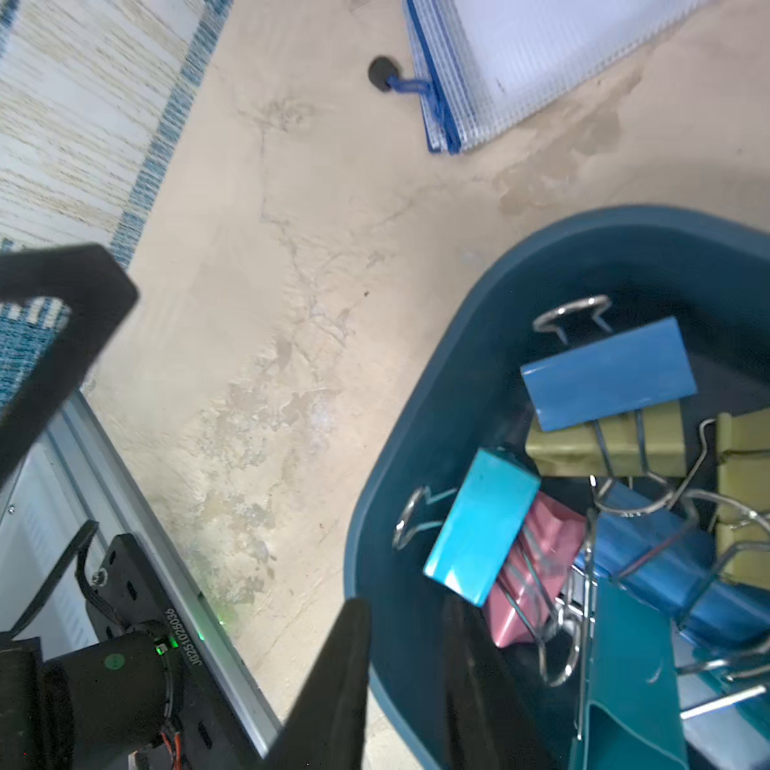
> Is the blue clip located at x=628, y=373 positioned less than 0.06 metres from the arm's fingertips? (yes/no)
No.
